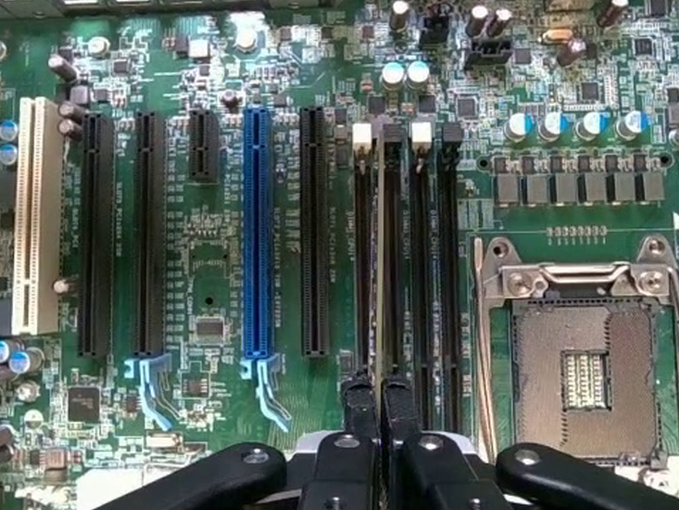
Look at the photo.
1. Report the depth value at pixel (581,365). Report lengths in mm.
The depth is 200 millimeters.
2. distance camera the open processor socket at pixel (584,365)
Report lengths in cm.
Around 20.0 centimeters.
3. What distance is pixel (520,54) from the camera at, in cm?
Close to 20.9 centimeters.
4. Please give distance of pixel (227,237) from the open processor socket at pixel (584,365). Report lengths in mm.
approx 137 millimeters
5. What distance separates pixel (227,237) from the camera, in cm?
20.9 centimeters.
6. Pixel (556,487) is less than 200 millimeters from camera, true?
yes
